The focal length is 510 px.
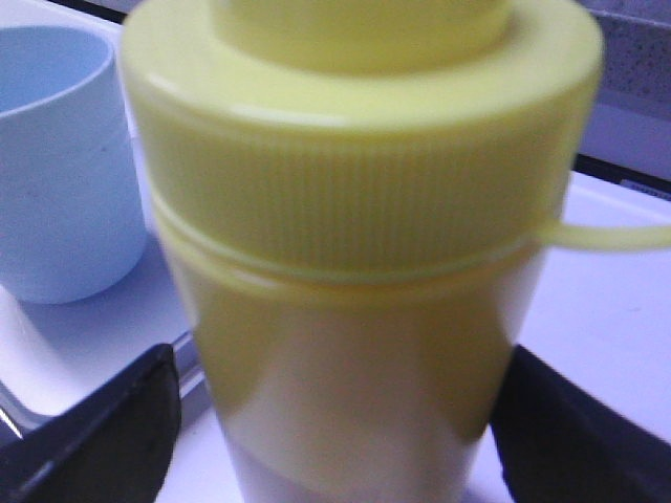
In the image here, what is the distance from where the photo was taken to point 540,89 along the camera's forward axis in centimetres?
8.1

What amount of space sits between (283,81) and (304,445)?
0.196ft

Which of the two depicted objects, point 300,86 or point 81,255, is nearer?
point 300,86

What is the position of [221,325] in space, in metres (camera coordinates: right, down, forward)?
(-0.017, 0.013, 0.077)

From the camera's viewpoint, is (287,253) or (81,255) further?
(81,255)

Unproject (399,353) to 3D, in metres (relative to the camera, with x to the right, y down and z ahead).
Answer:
(0.009, 0.016, 0.072)

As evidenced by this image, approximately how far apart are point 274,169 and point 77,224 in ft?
0.46

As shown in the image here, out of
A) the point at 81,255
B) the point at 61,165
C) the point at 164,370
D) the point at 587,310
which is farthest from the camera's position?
the point at 587,310

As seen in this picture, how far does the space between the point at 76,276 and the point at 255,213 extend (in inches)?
5.96

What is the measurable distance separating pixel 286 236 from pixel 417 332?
2.4 centimetres

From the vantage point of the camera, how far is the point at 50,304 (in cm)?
19.5

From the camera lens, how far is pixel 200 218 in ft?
0.22

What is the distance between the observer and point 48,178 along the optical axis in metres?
0.16

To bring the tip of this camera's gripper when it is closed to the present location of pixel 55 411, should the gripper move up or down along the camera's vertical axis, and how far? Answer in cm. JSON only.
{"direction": "down", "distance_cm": 2.3}

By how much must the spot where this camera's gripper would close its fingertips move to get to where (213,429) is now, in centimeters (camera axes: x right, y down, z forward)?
(-4.9, 4.1, 8.3)

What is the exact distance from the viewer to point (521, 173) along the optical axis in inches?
2.94

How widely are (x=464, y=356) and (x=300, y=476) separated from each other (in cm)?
4.0

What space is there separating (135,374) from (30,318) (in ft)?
0.41

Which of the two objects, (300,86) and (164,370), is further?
(164,370)

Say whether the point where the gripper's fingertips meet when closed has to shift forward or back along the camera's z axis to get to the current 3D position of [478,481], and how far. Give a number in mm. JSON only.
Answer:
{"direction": "forward", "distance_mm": 68}

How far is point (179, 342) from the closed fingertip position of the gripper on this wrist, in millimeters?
93

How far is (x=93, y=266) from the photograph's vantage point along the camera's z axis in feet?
0.62

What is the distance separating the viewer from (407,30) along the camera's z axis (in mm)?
66

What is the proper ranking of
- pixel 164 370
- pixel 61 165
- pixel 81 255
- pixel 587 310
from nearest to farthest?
pixel 164 370, pixel 61 165, pixel 81 255, pixel 587 310

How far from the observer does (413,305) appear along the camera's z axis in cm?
6.8

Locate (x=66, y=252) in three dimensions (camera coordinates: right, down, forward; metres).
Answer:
(-0.091, 0.004, 0.177)

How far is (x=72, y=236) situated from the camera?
17.5cm
